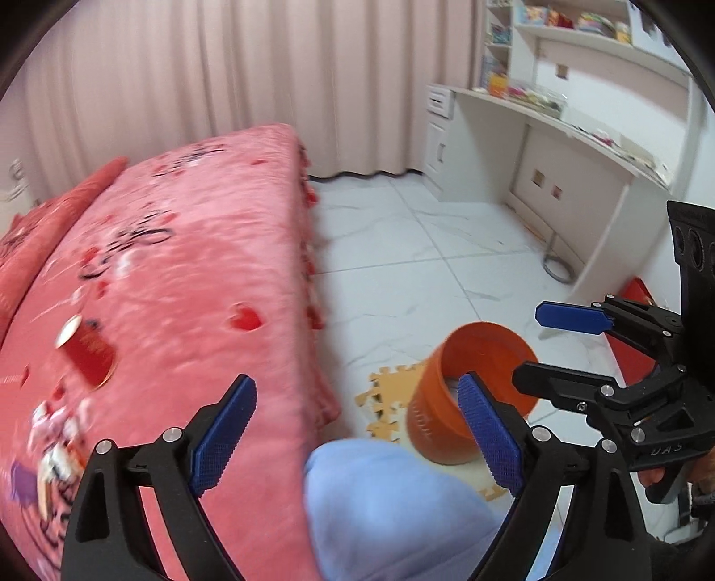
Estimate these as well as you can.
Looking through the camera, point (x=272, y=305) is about 0.35 meters away.
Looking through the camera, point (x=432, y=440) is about 0.49 meters away.
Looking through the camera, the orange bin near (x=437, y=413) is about 0.42 meters away.
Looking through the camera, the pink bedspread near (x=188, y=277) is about 0.36 meters away.
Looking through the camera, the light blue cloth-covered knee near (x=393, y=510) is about 0.18 meters away.
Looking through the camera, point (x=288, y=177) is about 0.66 meters away.
